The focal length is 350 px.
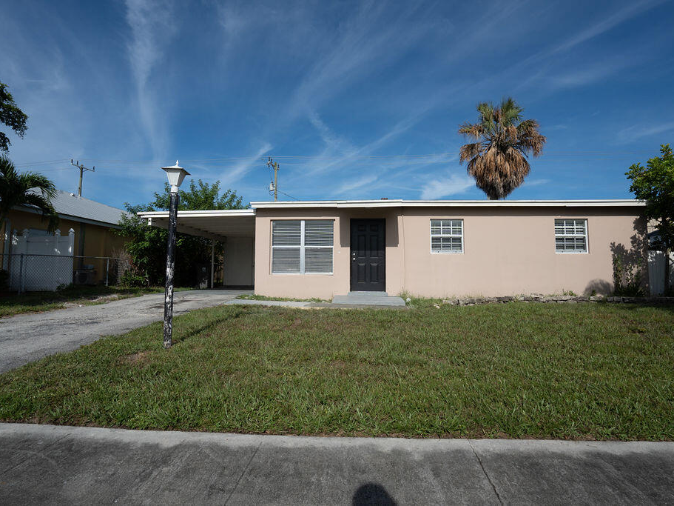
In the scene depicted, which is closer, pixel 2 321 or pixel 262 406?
pixel 262 406

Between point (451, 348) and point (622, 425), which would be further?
point (451, 348)

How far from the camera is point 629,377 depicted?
3.71m

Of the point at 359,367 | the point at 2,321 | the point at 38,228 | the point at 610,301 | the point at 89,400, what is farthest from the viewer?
the point at 38,228

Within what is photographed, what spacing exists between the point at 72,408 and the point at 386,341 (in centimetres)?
372

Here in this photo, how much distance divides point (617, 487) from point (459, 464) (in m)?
0.92

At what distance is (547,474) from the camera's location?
225cm

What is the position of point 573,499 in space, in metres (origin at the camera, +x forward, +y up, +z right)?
(2.01, -1.43, 1.37)

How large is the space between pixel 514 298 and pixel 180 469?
29.9 feet

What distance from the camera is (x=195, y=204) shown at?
18282 millimetres

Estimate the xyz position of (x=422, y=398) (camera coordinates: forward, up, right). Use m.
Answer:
(3.25, -1.35, 0.80)

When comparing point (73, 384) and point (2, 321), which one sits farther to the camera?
point (2, 321)

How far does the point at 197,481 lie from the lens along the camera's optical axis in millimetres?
2253

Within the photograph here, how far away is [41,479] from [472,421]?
3.04 meters

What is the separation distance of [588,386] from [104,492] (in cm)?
414

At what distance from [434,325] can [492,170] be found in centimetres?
1228

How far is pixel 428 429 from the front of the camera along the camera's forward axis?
2.75 metres

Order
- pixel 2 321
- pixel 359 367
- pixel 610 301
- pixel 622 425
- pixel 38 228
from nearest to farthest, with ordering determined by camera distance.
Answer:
pixel 622 425 → pixel 359 367 → pixel 2 321 → pixel 610 301 → pixel 38 228

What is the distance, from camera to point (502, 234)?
1025 centimetres

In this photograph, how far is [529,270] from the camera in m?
10.1

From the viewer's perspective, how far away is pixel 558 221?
1024 centimetres

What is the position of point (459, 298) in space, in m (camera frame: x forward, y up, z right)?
(9.95, -1.29, 3.50)

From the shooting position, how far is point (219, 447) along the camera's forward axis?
8.63 ft
